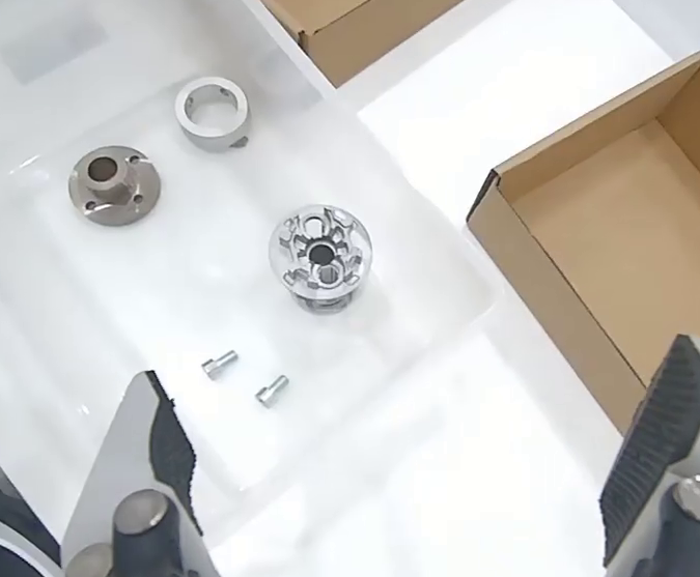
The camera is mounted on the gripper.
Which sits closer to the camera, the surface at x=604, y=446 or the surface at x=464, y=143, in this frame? the surface at x=604, y=446
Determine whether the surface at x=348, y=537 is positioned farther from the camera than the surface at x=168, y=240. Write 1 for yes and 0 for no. 0
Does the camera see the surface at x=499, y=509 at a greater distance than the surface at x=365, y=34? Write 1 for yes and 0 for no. 0
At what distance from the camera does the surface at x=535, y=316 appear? 0.336 m
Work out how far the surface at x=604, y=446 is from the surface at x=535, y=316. 0.100 m
